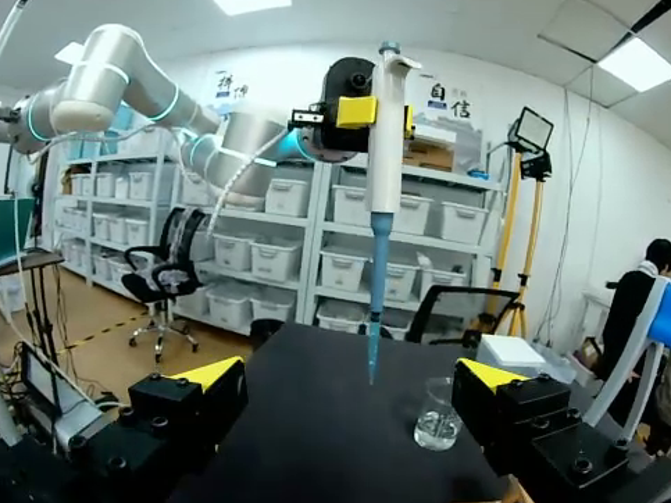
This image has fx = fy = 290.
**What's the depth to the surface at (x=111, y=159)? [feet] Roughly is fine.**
7 ft.

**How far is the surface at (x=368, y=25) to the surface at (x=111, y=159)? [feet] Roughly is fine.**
9 ft.

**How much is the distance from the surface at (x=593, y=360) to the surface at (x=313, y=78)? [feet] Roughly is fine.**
11 ft.

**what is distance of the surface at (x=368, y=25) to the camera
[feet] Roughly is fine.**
6 ft.

